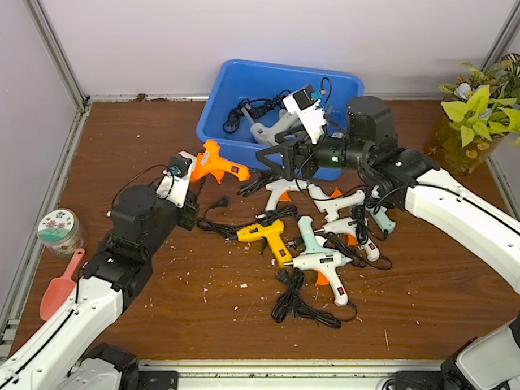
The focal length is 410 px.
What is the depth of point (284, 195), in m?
1.010
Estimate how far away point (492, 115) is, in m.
0.933
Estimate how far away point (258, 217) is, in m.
0.935
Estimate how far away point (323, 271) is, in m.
0.867
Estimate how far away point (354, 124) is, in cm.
61.6
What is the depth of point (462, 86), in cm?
91.5
